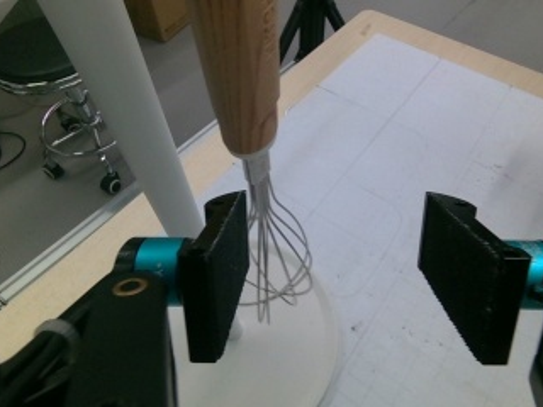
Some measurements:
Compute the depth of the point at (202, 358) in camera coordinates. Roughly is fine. 8 cm.
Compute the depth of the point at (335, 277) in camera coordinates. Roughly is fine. 40 cm.
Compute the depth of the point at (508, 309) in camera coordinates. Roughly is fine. 7 cm.
